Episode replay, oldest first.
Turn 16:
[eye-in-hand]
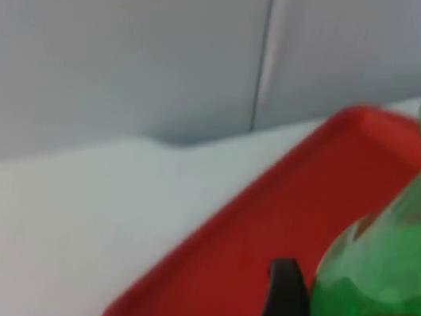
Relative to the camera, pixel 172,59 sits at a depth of 44 centimetres.
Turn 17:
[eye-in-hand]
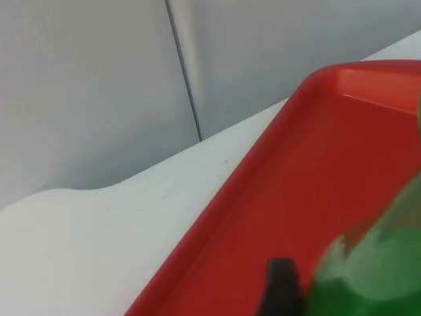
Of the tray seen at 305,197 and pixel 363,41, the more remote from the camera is pixel 363,41.
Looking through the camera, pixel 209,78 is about 38 centimetres away.
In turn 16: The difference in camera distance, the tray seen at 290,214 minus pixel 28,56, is 7 centimetres.
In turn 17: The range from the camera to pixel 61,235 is 33 centimetres.
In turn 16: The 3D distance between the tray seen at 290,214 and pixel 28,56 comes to 27 centimetres.
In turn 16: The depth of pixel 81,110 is 45 centimetres.
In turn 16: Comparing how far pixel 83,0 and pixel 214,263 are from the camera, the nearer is pixel 83,0.
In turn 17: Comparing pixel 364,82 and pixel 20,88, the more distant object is pixel 364,82.
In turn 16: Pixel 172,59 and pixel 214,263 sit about 18 centimetres from each other.
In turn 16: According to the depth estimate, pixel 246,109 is 52 centimetres from the camera.
